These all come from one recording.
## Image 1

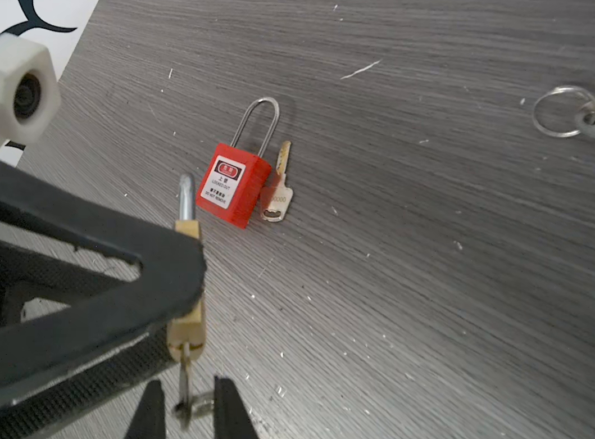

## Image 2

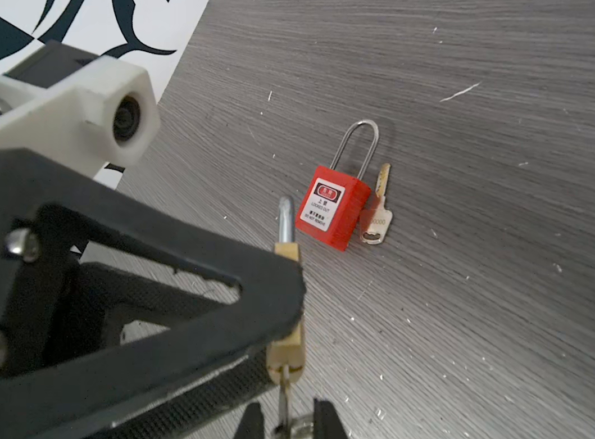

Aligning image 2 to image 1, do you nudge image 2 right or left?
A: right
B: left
B
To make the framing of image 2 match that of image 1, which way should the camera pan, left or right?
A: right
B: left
A
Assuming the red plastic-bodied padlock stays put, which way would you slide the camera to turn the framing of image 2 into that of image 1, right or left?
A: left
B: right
B
